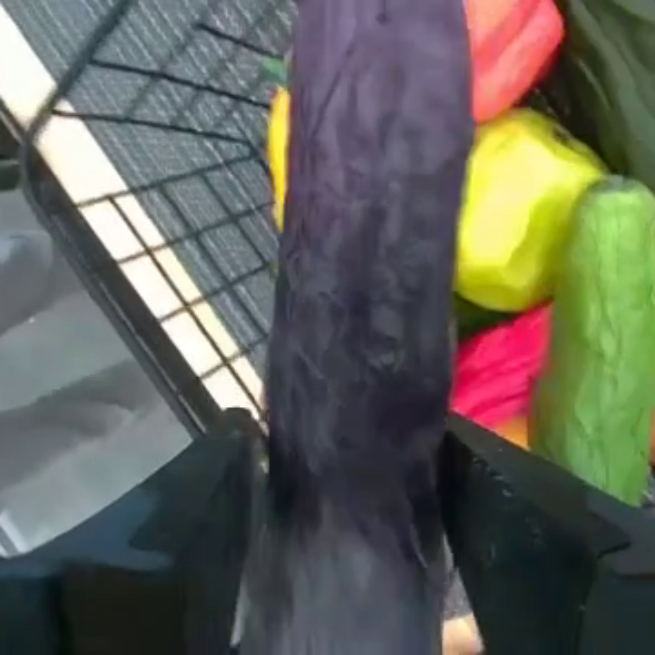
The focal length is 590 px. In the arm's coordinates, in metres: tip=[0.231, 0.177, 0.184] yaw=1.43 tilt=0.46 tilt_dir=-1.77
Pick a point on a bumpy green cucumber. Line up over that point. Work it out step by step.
Bumpy green cucumber: pixel (599, 337)
Going straight down, the gripper lands at: (349, 431)
Gap right in the picture ≈ 0.042 m
Gap up in the picture ≈ -0.006 m (as if seen from straight overhead; perspective puts the point's pixel above the landing spot)
Picture right, in the arm's axes = (cos(yaw), sin(yaw)) = (cos(1.43), sin(1.43)) = (0.140, 0.990)
Picture up, in the arm's axes = (-sin(yaw), cos(yaw)) = (-0.990, 0.140)
Move = gap right × picture right + gap up × picture up = 0.042 × (0.140, 0.990) + (-0.006) × (-0.990, 0.140) = (0.012, 0.041) m
New position = tip + move = (0.231, 0.177) + (0.012, 0.041) = (0.243, 0.218) m
Distance to move = √(0.012² + 0.041²) = 0.043 m
Lined up before moving (within 0.02 m)? 0.043 ≥ 0.02, so no
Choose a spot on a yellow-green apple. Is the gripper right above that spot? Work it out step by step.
Yellow-green apple: pixel (517, 211)
Going straight down, the gripper lands at: (349, 431)
Gap right in the picture ≈ 0.011 m
Gap up in the picture ≈ 0.026 m
Picture right, in the arm's axes = (cos(yaw), sin(yaw)) = (cos(1.43), sin(1.43)) = (0.140, 0.990)
Picture up, in the arm's axes = (-sin(yaw), cos(yaw)) = (-0.990, 0.140)
Move = gap right × picture right + gap up × picture up = 0.011 × (0.140, 0.990) + 0.026 × (-0.990, 0.140) = (-0.024, 0.015) m
New position = tip + move = (0.231, 0.177) + (-0.024, 0.015) = (0.207, 0.192) m
Distance to move = √((-0.024)² + 0.015²) = 0.028 m
Lined up (within 0.02 m)? 0.028 ≥ 0.02, so no
